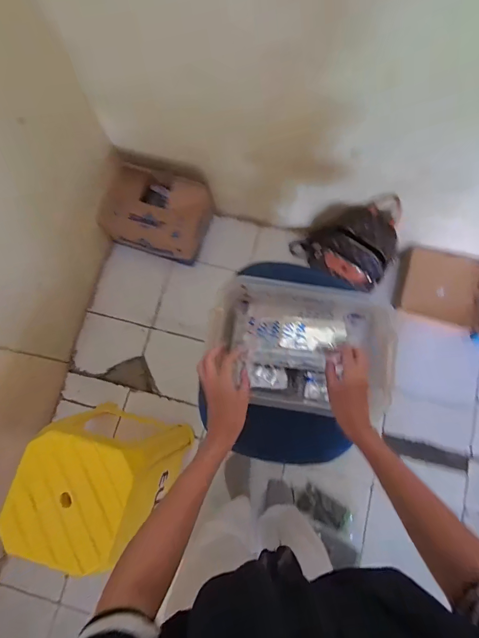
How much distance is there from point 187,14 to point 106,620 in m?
1.08

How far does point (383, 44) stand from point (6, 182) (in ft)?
2.96

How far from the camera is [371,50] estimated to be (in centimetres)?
77.9

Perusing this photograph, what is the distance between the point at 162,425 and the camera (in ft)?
3.38

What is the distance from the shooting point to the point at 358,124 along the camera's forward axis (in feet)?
3.00

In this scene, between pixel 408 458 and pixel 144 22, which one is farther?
pixel 408 458

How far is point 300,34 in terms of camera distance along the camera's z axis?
779 millimetres

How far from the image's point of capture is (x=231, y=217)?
130.7 cm

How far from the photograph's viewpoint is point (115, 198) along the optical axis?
1140mm

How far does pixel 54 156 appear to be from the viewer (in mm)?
917

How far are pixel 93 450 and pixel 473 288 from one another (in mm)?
1239

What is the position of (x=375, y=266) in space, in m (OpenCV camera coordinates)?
(0.421, -0.162, 1.087)

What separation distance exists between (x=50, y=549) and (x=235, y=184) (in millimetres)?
1097

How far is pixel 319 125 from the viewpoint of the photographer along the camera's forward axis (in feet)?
3.04

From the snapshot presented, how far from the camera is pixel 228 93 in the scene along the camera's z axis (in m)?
0.89

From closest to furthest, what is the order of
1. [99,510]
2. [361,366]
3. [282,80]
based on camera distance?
[361,366] → [99,510] → [282,80]

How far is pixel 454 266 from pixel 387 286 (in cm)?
23.2

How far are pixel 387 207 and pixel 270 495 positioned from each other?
38.87 inches

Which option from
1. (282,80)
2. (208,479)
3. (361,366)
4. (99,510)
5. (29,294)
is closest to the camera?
(208,479)

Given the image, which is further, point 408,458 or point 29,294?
point 408,458

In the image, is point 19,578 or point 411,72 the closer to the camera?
point 411,72

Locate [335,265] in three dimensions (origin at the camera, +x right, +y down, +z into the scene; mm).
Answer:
(323, -181, 1191)

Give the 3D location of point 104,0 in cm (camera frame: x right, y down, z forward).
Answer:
(-30.8, -72.6, 80.2)
